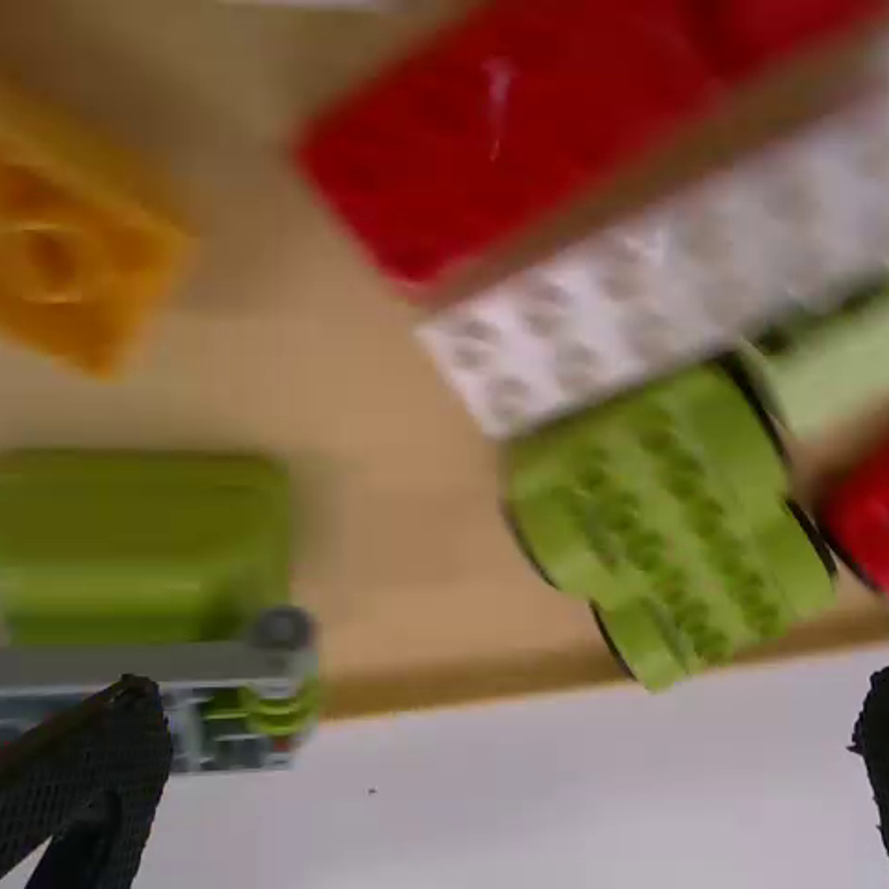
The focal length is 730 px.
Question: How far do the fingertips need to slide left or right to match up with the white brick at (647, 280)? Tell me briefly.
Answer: For the white brick at (647, 280): 25 mm to the right.

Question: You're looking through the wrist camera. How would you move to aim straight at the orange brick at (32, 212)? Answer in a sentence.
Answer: Move 75 mm to the left and 57 mm up to align with the orange brick at (32, 212).

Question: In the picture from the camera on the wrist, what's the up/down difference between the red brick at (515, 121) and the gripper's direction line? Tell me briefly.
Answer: It's 69 mm up.

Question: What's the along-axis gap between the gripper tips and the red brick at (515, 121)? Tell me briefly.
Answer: Around 61 mm forward.

